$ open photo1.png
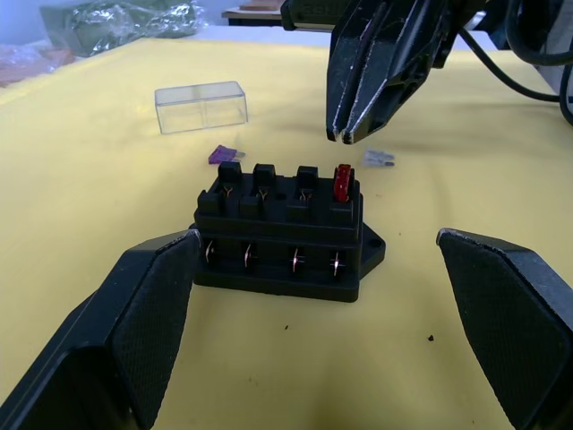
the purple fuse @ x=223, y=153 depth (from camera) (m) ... 0.226
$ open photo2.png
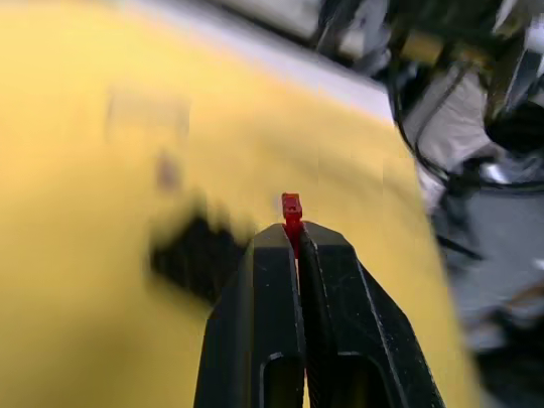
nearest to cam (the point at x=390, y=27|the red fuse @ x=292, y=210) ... red fuse @ x=292, y=210
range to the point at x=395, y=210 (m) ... 0.368
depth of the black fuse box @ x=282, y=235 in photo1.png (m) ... 0.130
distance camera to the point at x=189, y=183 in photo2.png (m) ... 0.294
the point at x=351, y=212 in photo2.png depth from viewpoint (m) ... 0.337
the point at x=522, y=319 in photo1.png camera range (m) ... 0.066
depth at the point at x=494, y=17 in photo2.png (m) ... 0.192
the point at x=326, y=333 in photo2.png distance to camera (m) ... 0.062
